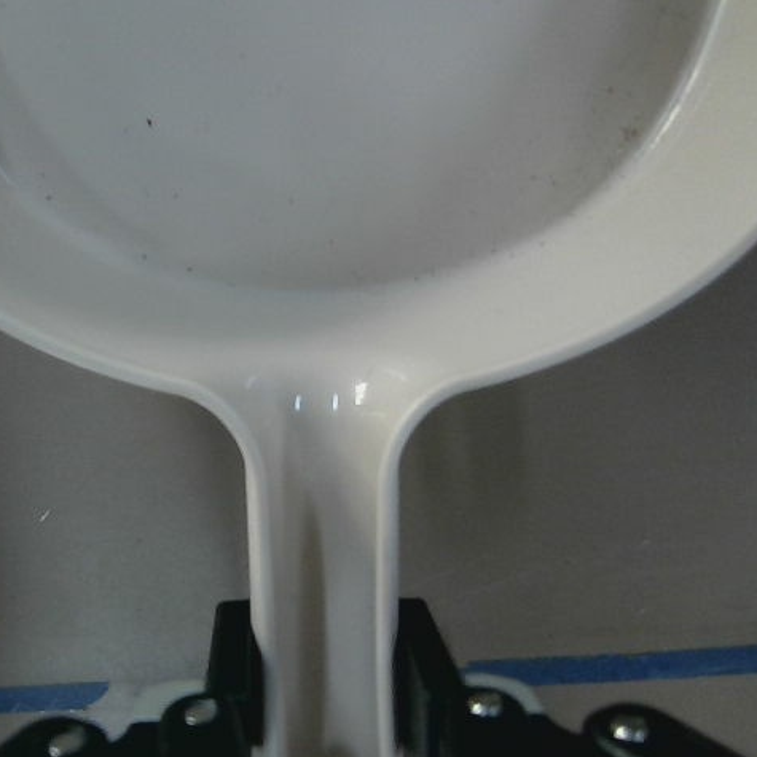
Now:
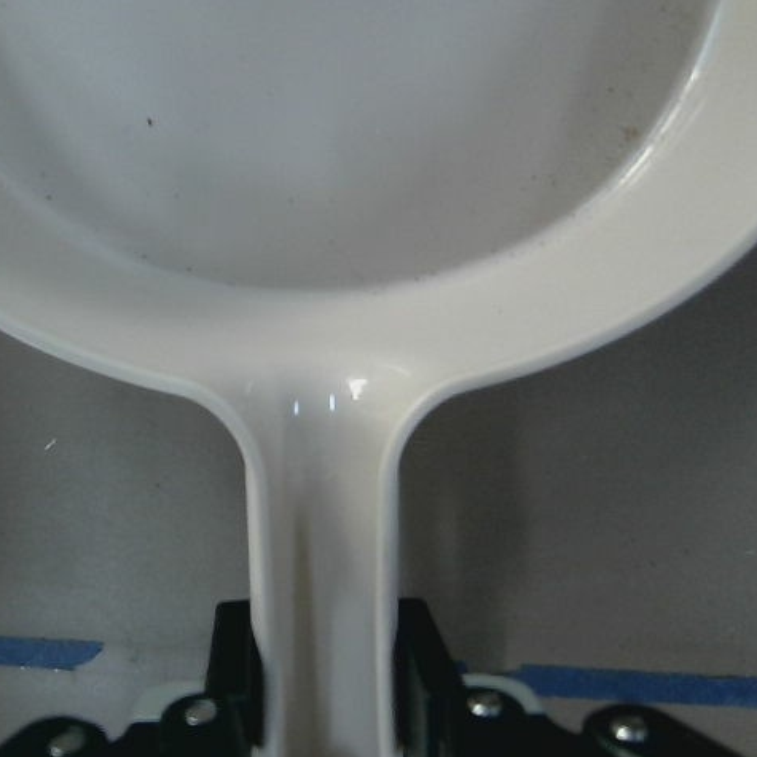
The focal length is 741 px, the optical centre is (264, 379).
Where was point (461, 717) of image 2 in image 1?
on the gripper
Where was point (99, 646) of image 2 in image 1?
[105, 685]
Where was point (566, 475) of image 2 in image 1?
[485, 493]
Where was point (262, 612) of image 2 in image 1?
moved
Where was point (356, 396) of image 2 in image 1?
moved
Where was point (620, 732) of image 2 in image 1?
on the gripper
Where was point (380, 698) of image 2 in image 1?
moved
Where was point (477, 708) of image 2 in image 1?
on the gripper
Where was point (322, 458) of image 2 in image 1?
moved
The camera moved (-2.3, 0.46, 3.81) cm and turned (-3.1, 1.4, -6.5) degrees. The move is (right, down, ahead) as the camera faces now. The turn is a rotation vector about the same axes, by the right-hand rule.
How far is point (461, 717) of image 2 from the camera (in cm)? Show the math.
In image 1: it moves with the camera, so can't triangulate
Depth by eye ≈ 11.1 cm
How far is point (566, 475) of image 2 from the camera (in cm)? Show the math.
In image 1: (485, 493)
Lens distortion: small
With the camera's turn undone = (485, 493) rotated by (3.1, -1.4, 6.5) degrees = (452, 475)
Shift in x = 452 − 566 = -114 px
Pixels from centre = 452 − 264 = 188 px
Depth = (focal length × move right − pixels from centre × move ahead) / shift = (741 × (-2.3) − 188 × 3.81) / (-114) = (-1704.3 − 716.28) / (-114) = -2420.58 / (-114) = 21.2 cm
